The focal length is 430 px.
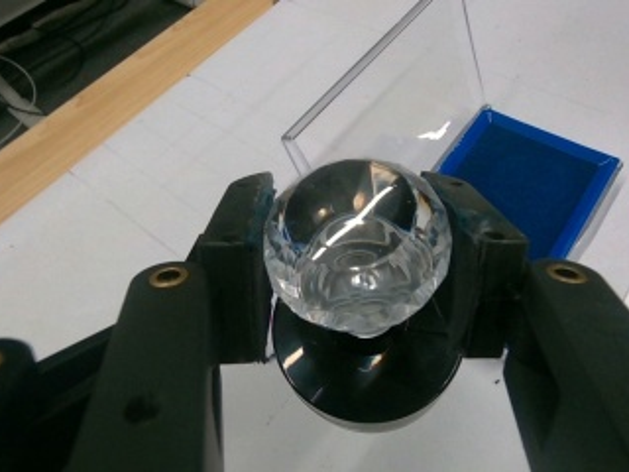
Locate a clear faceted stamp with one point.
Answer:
[356,244]

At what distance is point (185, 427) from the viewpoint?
0.050 metres

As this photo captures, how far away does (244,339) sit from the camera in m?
0.088

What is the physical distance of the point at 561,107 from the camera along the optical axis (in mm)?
281

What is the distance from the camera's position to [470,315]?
86 mm

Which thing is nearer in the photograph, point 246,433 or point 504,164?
point 246,433

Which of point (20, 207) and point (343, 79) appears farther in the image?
point (20, 207)

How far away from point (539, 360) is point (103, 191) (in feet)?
0.978

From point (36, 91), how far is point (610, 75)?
168.2 cm

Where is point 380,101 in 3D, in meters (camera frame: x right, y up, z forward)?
(0.034, 0.069, 0.218)

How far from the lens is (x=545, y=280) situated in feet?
0.246

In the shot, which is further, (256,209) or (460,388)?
(460,388)

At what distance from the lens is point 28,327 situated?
25.1 centimetres

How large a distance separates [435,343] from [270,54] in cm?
31.4

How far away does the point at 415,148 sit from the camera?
279mm

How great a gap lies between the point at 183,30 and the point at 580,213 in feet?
1.254

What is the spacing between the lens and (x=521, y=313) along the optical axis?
0.080m

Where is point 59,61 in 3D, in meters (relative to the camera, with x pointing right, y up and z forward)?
(-0.908, 0.621, 1.536)
